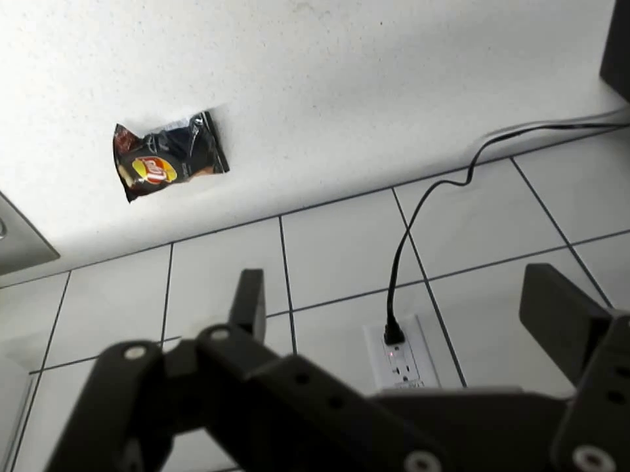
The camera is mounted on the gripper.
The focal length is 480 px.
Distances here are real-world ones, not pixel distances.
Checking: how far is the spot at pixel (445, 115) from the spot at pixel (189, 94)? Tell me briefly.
approx 37.4 cm
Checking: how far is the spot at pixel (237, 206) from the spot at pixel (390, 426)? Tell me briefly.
approx 75.5 cm
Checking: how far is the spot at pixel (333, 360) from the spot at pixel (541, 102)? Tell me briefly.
approx 49.2 cm
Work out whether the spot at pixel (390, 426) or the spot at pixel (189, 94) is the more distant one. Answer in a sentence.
The spot at pixel (189, 94) is the farther one.
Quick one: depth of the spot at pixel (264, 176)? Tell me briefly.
77.3 cm.
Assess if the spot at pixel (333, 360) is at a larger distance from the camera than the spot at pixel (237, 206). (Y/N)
N
